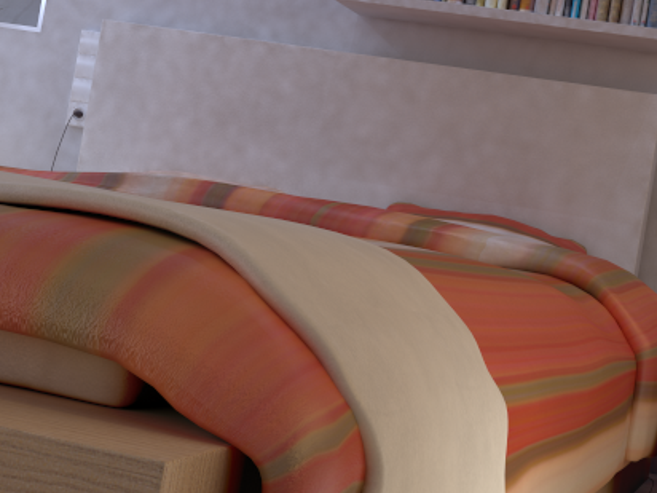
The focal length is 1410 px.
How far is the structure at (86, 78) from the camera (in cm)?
420.7
